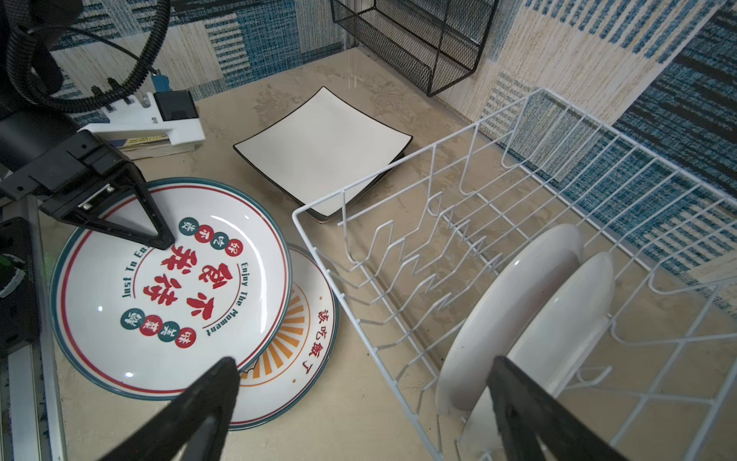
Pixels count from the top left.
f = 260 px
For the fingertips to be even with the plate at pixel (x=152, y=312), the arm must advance 13.6 cm.
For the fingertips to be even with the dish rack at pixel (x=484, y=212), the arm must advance 32.9 cm.
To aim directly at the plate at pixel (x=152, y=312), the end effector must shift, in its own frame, down.
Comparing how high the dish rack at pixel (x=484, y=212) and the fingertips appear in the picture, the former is higher.
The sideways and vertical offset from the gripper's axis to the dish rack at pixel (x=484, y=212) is 20.3 cm to the right and 8.4 cm down.
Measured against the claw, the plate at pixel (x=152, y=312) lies left.
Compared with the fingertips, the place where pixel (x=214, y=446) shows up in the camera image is lower.
